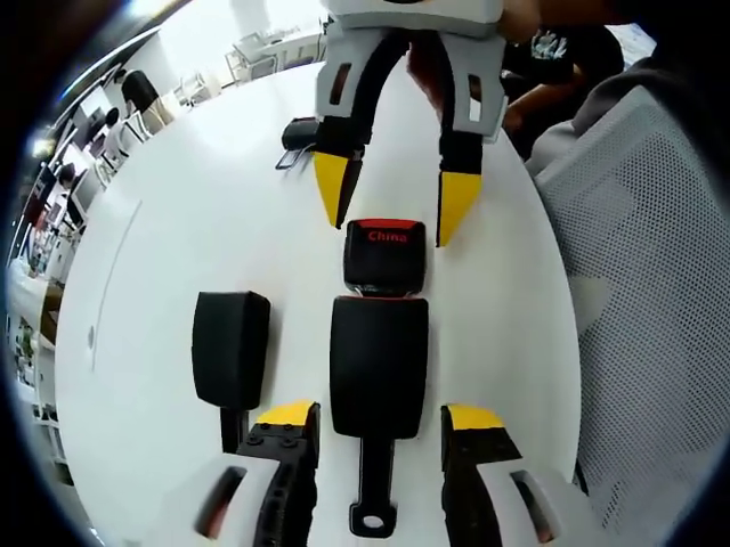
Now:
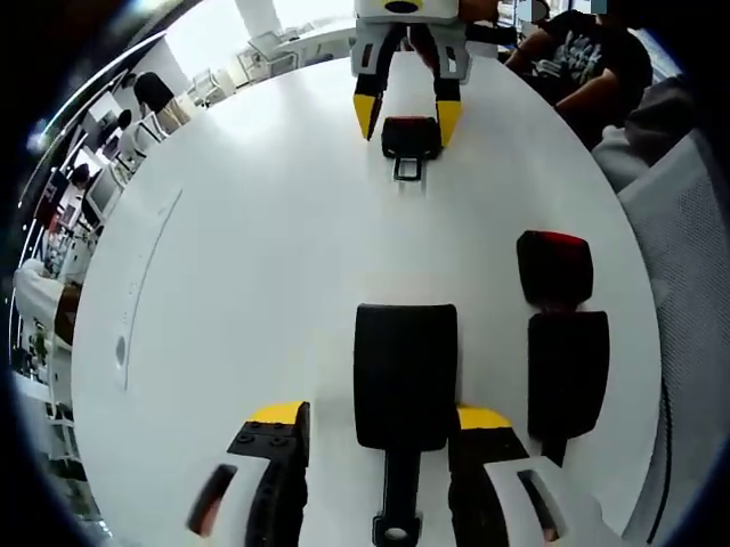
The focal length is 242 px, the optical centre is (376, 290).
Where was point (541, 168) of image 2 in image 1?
[419, 160]
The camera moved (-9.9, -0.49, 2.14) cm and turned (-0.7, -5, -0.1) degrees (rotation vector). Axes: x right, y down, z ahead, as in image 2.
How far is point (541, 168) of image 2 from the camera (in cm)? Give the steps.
In image 1: (419, 160)
Lens distortion: too large to triangulate
Depth by eye ≈ 16.6 cm
